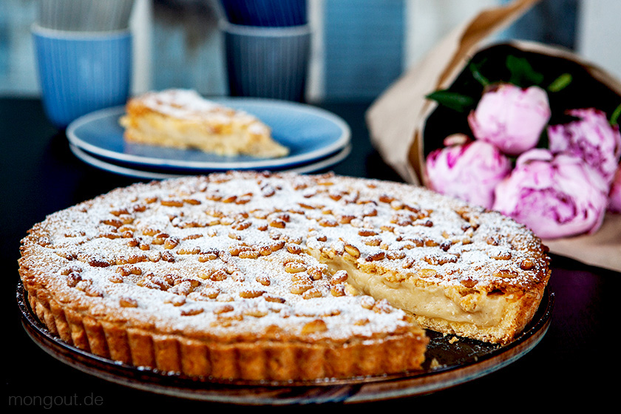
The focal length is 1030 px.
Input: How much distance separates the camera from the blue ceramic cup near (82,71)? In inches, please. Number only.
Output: 32.3
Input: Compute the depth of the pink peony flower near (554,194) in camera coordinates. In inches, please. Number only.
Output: 24.2
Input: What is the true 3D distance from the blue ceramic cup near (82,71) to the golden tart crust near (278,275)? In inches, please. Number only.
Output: 14.5
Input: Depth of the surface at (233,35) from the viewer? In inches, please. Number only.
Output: 35.4
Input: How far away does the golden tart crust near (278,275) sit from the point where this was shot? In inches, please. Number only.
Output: 20.6
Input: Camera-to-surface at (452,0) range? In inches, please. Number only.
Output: 41.8
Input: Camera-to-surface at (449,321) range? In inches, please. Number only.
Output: 21.1
